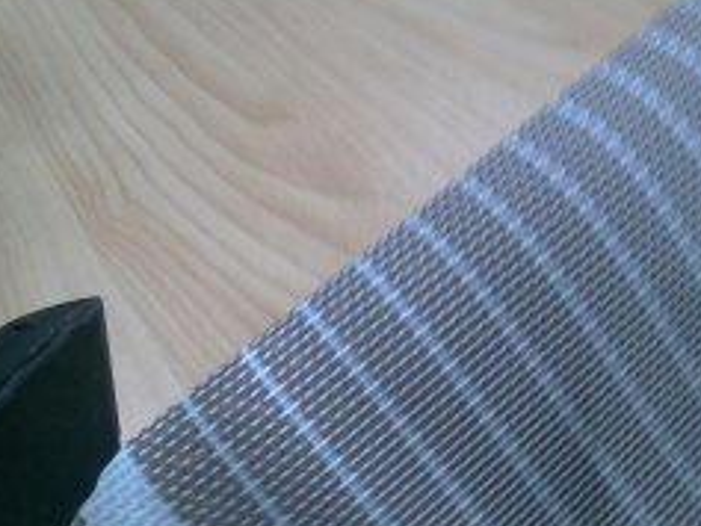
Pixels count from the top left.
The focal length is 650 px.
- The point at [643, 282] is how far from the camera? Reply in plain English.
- 12.8 cm from the camera.
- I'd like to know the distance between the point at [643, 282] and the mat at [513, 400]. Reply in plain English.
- approx 3.6 cm
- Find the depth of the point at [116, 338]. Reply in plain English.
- 20.1 cm from the camera.
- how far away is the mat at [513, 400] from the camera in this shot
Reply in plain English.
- Close to 12.2 cm.
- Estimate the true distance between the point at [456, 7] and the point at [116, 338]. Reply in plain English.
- Somewhere around 18.3 cm.
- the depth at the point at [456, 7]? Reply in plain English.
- Approximately 26.2 cm.
